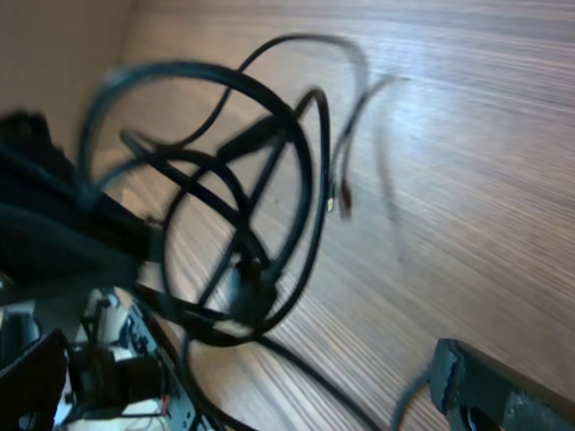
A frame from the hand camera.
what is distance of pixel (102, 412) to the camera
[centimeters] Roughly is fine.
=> Roughly 45 cm from the viewpoint.
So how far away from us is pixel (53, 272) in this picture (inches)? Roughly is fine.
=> Looks like 6 in.
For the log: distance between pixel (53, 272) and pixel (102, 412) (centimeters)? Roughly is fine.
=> Straight line: 40 cm.
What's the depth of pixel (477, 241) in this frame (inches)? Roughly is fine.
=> Depth: 12 in.
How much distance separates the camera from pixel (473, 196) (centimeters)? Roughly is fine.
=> Estimated at 31 cm.
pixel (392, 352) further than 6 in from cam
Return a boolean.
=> True
